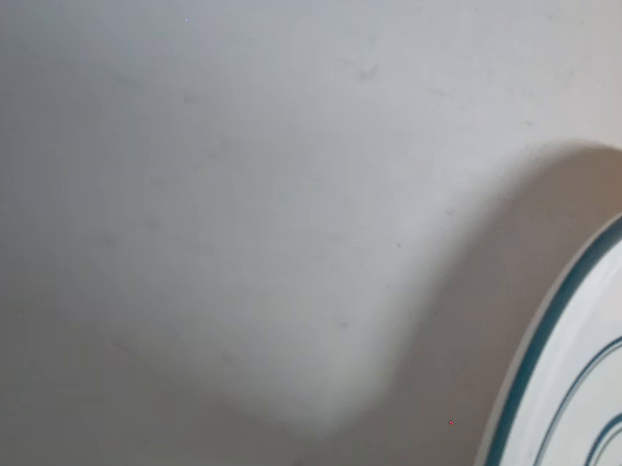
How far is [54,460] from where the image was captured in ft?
0.217

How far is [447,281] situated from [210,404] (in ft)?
0.147

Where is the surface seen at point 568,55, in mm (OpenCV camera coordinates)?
(61, -40, 114)

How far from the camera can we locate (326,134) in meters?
0.081

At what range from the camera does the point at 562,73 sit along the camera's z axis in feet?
0.365

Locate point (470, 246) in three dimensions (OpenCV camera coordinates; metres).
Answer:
(0.031, 0.002, 0.094)

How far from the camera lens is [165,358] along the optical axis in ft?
0.235

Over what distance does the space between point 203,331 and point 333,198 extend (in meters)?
0.026

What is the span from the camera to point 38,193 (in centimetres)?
6.7

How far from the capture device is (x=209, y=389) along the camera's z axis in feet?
0.243

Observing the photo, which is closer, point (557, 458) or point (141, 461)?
point (141, 461)

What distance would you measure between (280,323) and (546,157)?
71 mm

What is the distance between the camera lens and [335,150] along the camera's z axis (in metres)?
0.082

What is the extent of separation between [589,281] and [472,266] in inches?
1.30

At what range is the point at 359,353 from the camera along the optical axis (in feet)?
0.274

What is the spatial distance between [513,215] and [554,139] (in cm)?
2.3

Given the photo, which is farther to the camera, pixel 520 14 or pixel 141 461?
pixel 520 14

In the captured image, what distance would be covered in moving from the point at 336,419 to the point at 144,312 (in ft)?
0.107

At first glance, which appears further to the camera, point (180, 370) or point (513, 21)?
point (513, 21)

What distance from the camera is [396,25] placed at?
0.088m

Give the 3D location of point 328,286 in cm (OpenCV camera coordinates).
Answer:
(0.3, 0.8, 8.1)
